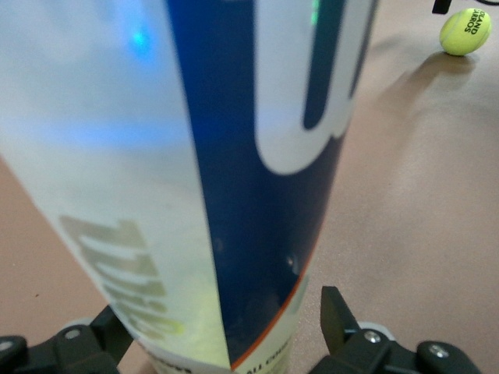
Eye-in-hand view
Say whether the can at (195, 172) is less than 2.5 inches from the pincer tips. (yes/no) No
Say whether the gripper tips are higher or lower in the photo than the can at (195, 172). Lower
